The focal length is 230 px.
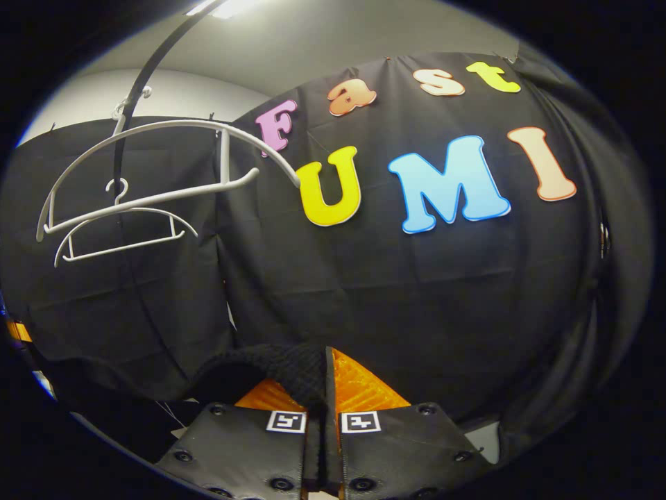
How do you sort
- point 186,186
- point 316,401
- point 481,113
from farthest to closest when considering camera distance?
1. point 186,186
2. point 481,113
3. point 316,401

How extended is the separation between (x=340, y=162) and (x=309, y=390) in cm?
84.0

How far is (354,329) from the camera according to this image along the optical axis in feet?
2.675

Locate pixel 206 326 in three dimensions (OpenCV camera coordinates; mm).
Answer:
(-737, 508, 1083)

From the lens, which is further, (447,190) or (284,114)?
(284,114)

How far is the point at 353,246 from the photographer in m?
0.793

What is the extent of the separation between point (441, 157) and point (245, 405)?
0.784m

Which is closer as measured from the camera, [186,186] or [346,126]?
[346,126]

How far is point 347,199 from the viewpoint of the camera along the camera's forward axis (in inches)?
31.14

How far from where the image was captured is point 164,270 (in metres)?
0.922

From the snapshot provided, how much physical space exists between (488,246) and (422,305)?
304 mm

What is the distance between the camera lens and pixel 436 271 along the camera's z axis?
64.7cm

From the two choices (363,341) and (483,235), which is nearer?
(483,235)

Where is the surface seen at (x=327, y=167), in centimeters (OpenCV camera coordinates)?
(-2.1, -37.4, 84.0)

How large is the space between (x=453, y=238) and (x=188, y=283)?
4.188 ft

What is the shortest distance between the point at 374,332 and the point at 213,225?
3.853 ft

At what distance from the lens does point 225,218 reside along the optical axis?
123.2 centimetres

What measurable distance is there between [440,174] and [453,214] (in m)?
0.150

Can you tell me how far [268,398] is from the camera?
0.077 m

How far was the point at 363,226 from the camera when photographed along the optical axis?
0.767 metres

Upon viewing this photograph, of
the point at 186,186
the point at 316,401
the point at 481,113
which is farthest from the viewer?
the point at 186,186

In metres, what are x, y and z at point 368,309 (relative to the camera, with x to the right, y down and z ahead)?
(0.129, 0.244, 0.780)

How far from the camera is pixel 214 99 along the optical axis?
1.417m
